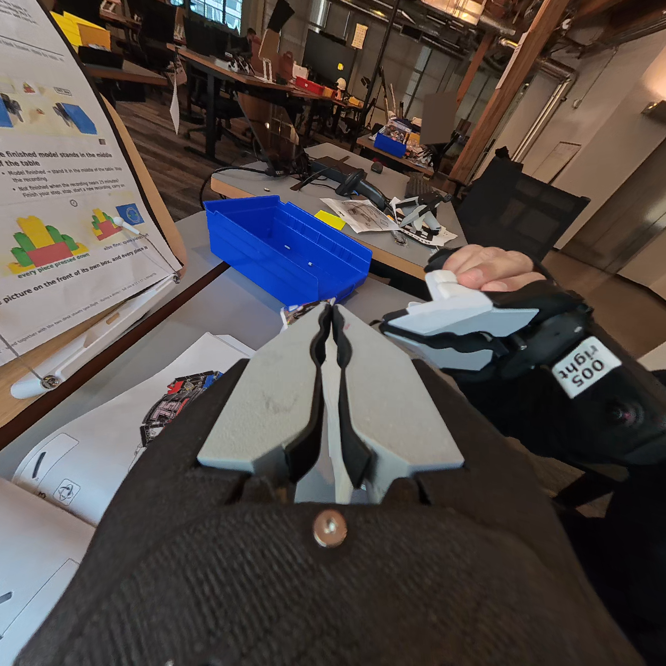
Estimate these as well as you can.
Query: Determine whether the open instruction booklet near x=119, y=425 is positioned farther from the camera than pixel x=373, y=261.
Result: No
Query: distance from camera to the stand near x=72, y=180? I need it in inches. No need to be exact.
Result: 11 in
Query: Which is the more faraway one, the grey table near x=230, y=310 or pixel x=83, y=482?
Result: The grey table near x=230, y=310
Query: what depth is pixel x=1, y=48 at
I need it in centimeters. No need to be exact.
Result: 24 cm
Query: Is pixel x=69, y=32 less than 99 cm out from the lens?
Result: No
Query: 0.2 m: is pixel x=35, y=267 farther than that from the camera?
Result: Yes
